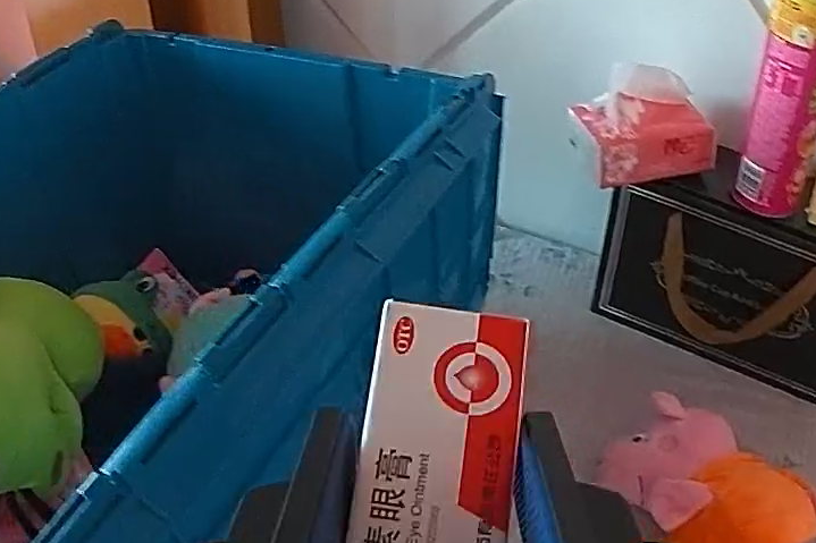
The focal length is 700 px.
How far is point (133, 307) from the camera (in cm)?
59.0
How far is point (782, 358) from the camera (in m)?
0.620
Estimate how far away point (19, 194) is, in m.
0.553
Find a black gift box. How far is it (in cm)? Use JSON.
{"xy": [777, 300], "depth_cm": 58.5}
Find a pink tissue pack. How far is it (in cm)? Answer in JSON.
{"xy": [645, 133], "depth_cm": 57.9}
